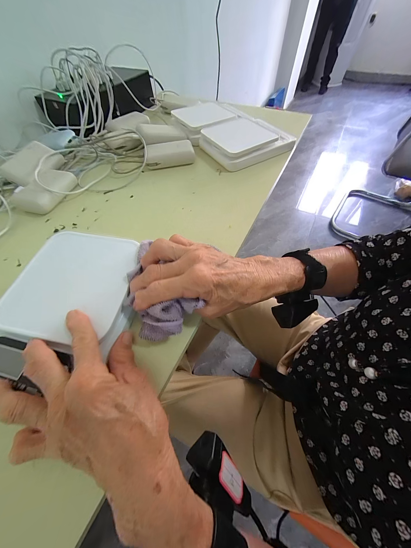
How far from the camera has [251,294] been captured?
0.201 meters

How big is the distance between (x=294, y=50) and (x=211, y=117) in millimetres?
2165

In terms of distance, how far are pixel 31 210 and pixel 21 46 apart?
34.34 inches

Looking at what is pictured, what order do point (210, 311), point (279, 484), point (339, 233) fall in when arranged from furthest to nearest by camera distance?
point (339, 233)
point (279, 484)
point (210, 311)

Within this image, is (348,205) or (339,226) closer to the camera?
(339,226)

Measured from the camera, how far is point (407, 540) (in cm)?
13.1

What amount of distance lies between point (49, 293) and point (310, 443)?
39.5cm

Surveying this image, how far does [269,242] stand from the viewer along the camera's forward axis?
3.962 feet

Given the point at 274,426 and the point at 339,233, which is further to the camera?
the point at 339,233

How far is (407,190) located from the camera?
1.404 metres

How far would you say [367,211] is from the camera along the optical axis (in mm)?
1396

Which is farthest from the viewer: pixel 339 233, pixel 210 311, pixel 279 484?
pixel 339 233

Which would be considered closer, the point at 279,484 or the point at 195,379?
the point at 279,484

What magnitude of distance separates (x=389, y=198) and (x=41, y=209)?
2072mm

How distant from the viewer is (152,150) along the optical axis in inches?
15.66

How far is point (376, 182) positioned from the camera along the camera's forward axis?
4.711ft

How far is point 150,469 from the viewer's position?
0.420 ft

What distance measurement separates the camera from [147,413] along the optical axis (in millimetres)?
146

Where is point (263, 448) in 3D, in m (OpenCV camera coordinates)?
(0.100, 0.303, 0.332)

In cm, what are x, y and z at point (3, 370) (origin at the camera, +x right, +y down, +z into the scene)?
(-19.7, 9.4, 18.6)

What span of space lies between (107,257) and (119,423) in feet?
0.570

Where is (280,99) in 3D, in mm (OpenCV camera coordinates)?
(751, -1746, 1911)
